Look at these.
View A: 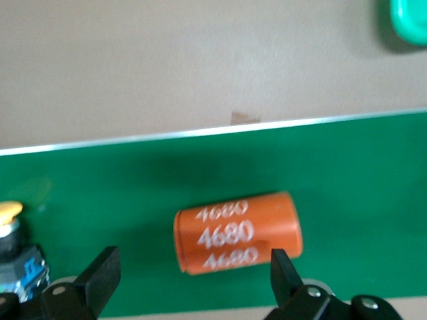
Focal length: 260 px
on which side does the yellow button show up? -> left
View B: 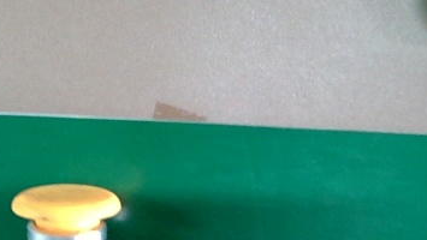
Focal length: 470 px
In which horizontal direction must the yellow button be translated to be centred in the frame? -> right
